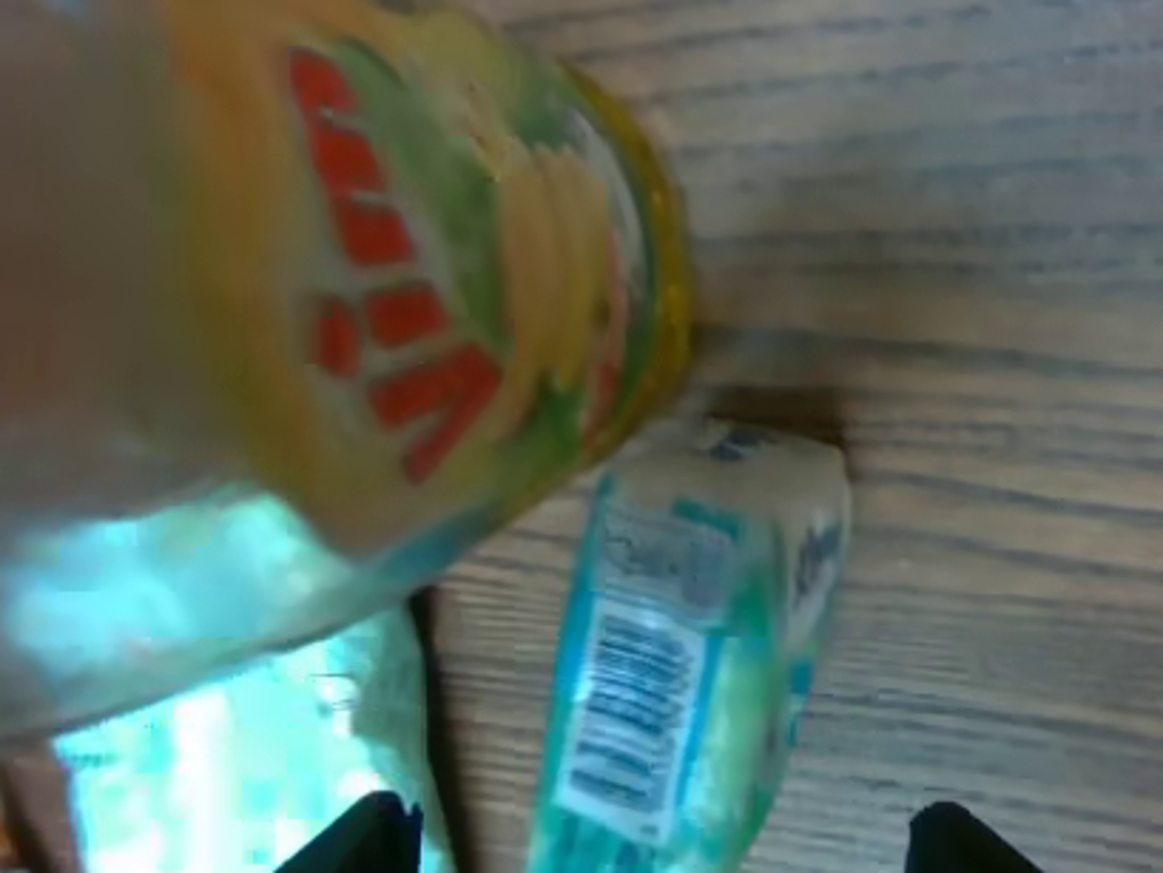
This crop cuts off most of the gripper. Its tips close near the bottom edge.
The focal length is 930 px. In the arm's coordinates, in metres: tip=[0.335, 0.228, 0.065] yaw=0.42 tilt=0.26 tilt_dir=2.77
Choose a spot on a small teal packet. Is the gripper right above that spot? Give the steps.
Small teal packet: at (675, 692)
Going straight down, the gripper lands at: (720, 739)
Error right in the image ≈ -0.006 m
Error up in the image ≈ 0.007 m
Image right, in the arm's axes = (cos(yaw), sin(yaw)) = (cos(0.42), sin(0.42)) = (0.913, 0.408)
Image up, in the arm's axes = (-sin(yaw), cos(yaw)) = (-0.408, 0.913)
Move = error right × image right + error up × image up = -0.006 × (0.913, 0.408) + 0.007 × (-0.408, 0.913) = (-0.008, 0.004) m
Target = tip + move = (0.335, 0.228) + (-0.008, 0.004) = (0.327, 0.232) m
Distance to move = √((-0.008)² + 0.004²) = 0.009 m
Lined up (within 0.02 m)? 0.009 < 0.02, so yes
